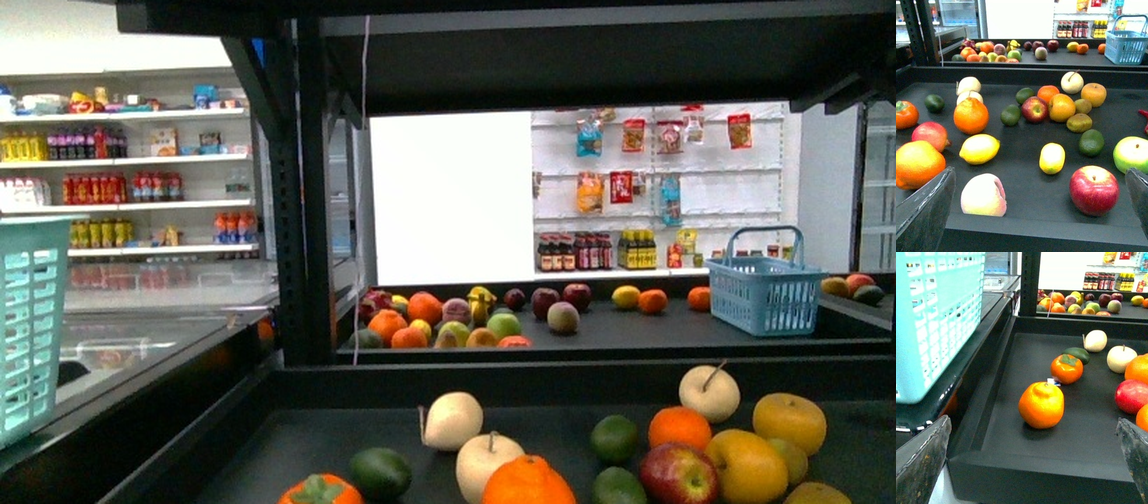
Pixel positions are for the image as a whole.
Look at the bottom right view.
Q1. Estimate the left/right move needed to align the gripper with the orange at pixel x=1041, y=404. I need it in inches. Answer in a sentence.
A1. To be in line with the orange at pixel x=1041, y=404, the fingertips should slide 1.8 in to the right.

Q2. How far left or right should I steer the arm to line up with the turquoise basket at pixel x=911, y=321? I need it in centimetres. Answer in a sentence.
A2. The side-to-side move that centers the gripper on the turquoise basket at pixel x=911, y=321 is 10.4 cm to the left.

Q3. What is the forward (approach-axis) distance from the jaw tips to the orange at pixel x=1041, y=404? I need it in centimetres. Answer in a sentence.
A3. Along where the gripper points, the separation between its tips and the orange at pixel x=1041, y=404 is 26.1 cm.

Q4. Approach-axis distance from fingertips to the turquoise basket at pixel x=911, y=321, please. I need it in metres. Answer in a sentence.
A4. Along the tool axis, the turquoise basket at pixel x=911, y=321 sits beyond the tool tip by 0.116 m.

